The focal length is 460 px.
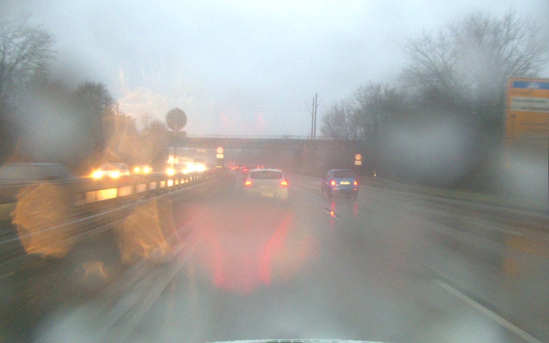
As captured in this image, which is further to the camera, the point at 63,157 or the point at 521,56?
the point at 63,157

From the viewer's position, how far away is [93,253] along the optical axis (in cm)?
721

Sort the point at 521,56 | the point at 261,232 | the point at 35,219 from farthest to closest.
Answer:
the point at 521,56 > the point at 261,232 > the point at 35,219

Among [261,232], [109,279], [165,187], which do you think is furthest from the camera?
[261,232]

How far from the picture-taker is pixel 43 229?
252 inches

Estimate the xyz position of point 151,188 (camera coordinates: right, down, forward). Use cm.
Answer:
(-339, 50, 1232)

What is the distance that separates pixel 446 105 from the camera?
74.5ft

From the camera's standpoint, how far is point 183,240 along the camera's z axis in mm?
9566

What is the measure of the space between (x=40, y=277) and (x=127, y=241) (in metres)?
3.09

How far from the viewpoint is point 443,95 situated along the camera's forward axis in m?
22.9

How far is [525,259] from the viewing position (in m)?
21.7

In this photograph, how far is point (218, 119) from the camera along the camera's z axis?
164ft

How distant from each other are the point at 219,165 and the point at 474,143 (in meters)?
32.0

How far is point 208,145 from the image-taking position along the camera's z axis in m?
49.9

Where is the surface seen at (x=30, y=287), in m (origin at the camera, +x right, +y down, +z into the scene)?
(-2.88, 1.31, 5.36)

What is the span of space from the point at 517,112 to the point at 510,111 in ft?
1.21

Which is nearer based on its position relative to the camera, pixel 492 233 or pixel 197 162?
pixel 492 233

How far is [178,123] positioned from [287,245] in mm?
5621

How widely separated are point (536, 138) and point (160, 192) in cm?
1769

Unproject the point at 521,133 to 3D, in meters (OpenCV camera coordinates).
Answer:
(11.41, -1.57, 21.72)

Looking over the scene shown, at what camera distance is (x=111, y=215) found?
25.2ft

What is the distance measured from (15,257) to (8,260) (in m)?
0.12
